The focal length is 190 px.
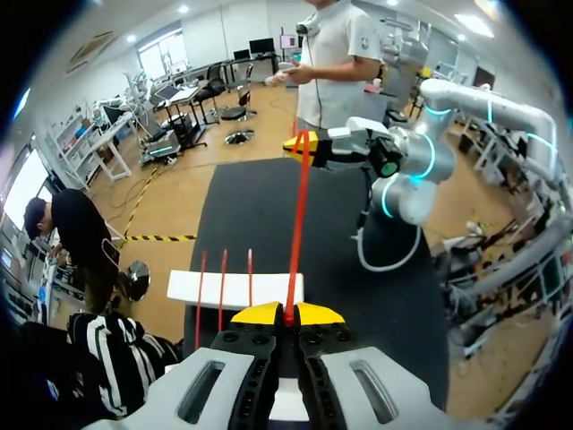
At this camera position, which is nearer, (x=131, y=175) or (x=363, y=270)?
(x=363, y=270)

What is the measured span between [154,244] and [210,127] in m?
1.952

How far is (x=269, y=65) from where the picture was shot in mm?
3104

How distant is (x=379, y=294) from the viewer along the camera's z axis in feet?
1.323

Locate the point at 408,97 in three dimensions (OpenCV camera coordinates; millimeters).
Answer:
(1460, -1540, 1632)

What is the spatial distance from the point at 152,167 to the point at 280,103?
224.8 centimetres

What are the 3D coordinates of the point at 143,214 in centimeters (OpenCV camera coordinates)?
(-156.8, -7.4, 158.1)

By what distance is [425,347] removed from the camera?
1.004 feet

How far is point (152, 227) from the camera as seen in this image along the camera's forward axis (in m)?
1.484

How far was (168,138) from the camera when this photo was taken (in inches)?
72.46

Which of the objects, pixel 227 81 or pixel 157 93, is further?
pixel 227 81

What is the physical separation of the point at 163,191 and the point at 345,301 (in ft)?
6.918

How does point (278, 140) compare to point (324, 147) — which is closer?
point (324, 147)

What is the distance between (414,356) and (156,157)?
2958mm

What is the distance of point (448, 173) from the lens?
314 mm

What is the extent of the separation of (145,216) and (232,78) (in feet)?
12.378

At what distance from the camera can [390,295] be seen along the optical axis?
15.70 inches

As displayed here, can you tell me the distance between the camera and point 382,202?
43.0 centimetres

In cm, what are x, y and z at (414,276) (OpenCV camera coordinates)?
(33.1, 14.7, 41.7)

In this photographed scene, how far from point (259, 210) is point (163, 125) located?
8.908 ft

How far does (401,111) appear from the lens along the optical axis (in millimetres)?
1842

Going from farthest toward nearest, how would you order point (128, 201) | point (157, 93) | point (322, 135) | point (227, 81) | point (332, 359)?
point (227, 81)
point (128, 201)
point (157, 93)
point (322, 135)
point (332, 359)

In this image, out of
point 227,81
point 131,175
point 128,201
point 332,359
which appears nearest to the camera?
point 332,359
